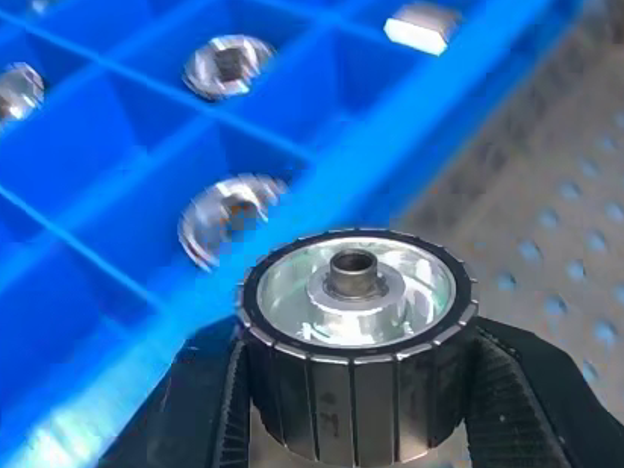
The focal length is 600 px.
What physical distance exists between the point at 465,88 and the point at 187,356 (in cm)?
11.5

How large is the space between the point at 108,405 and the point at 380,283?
0.055m

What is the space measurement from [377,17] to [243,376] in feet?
0.546

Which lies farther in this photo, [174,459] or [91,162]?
[91,162]

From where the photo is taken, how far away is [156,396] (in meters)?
0.070

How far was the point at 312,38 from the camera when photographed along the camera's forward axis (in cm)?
19.7

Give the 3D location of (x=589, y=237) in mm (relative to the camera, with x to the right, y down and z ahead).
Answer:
(87, 1, 190)

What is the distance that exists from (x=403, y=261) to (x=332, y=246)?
0.039 ft

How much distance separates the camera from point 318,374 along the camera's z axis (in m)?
0.078

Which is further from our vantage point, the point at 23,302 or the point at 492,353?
the point at 23,302

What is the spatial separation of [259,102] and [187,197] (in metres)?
0.038

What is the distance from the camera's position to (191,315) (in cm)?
11.6

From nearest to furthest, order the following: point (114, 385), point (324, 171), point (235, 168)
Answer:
point (114, 385) → point (324, 171) → point (235, 168)

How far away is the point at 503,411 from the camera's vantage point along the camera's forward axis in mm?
76

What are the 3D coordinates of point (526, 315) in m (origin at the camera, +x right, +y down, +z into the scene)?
(0.062, 0.024, 0.174)

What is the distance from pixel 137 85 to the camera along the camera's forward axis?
19.5cm

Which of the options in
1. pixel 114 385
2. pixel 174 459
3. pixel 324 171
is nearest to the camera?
pixel 174 459

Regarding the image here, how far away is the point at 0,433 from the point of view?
15.9cm

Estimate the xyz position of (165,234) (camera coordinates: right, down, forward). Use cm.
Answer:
(-4.6, 0.0, 18.5)

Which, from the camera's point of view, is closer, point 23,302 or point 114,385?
point 114,385

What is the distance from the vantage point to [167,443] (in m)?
0.063

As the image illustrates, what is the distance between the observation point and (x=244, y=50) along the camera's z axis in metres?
0.212

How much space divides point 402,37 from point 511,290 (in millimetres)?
94
